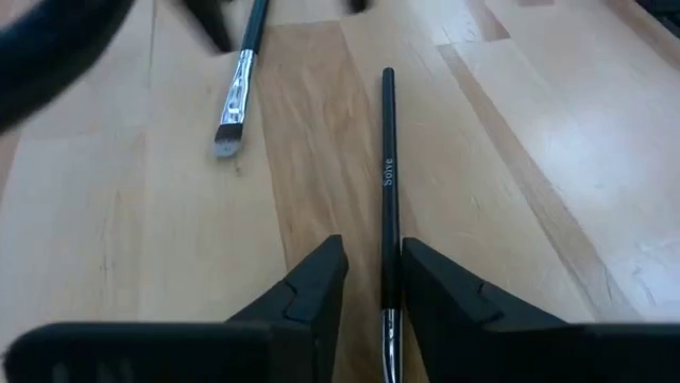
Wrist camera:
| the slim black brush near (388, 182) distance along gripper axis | 1.0 centimeters |
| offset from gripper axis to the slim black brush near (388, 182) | right 0.5 centimeters; up 2.1 centimeters |
